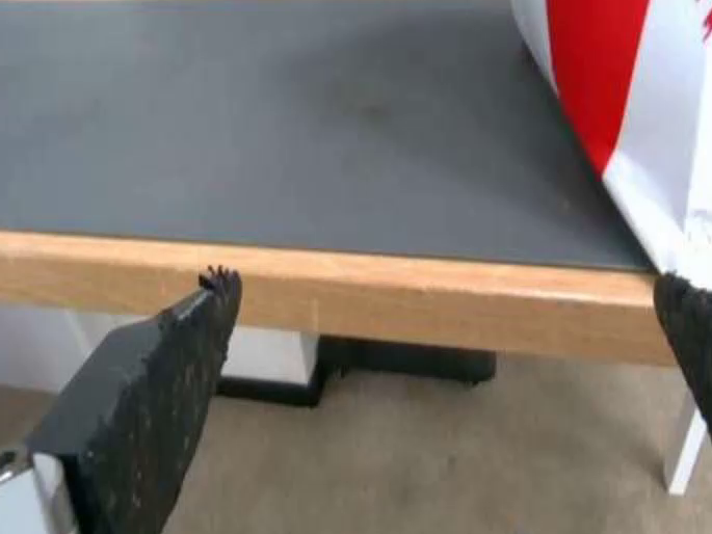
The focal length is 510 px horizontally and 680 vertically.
Q: Tell me how far into the scene point (448, 88) sits, measured from the camera. Use cm. Return JSON.
A: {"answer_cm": 33.7}
Q: What is the depth value of point (600, 76)? Use cm. Return JSON.
A: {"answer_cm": 19.4}
Q: What is the distance between the camera and point (282, 52)? Use cm. Return JSON.
A: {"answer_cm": 42.1}
Q: Which is at a greater distance from the camera, point (516, 451) or point (72, 189)? Return JSON.
A: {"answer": "point (516, 451)"}
